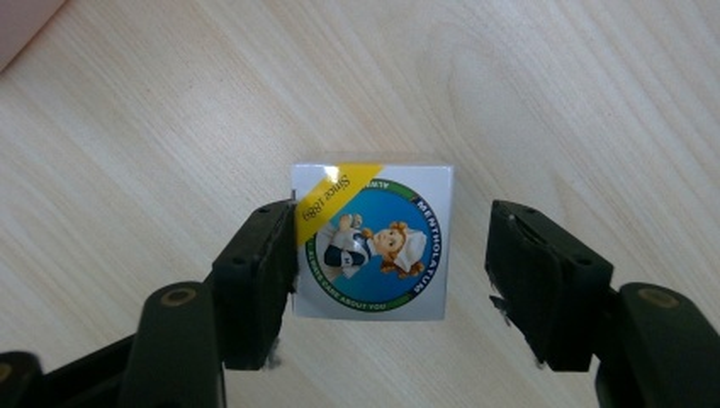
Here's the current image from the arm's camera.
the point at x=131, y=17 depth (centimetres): 15.0
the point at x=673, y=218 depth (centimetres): 16.4
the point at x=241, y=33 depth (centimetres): 15.1
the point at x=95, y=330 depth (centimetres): 17.5
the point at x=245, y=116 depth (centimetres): 15.7
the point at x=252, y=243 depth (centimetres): 7.4
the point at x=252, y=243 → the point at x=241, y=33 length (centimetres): 11.3
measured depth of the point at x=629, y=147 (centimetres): 15.9
